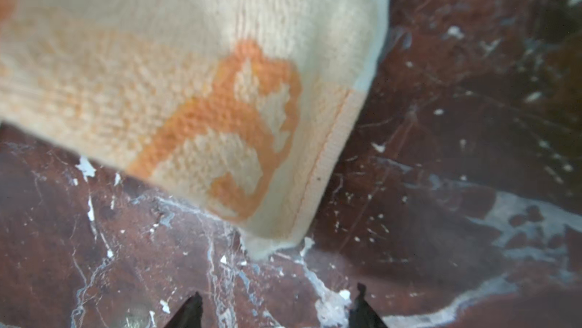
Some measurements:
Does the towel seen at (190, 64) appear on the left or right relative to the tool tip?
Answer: left
